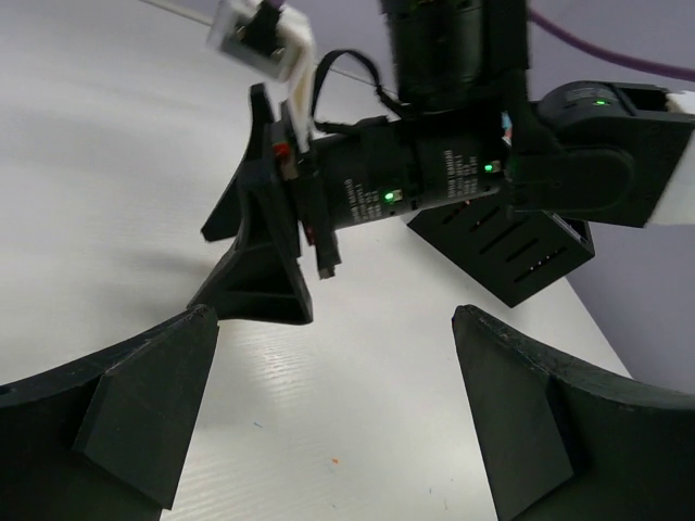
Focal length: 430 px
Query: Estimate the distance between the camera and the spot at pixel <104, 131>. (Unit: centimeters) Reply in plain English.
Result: The depth is 36.0 cm.
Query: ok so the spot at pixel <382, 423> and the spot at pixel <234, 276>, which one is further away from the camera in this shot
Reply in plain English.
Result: I'd go with the spot at pixel <382, 423>.
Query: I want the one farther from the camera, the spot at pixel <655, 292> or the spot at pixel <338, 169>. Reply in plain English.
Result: Probably the spot at pixel <655, 292>.
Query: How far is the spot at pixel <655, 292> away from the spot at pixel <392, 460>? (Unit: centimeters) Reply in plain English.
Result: The distance is about 60.2 cm.
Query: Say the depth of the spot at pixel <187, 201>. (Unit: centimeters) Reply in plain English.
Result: Looks like 36.8 cm.
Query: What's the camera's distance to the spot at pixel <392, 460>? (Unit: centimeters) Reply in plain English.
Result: The camera is 33.7 cm from the spot at pixel <392, 460>.
